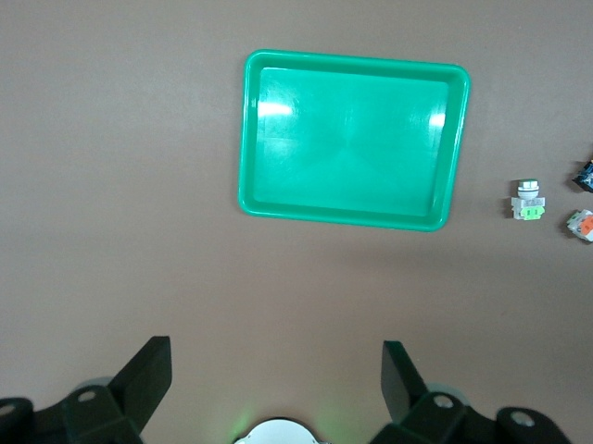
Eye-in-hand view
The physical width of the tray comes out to 0.334m.
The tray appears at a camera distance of 0.574m.
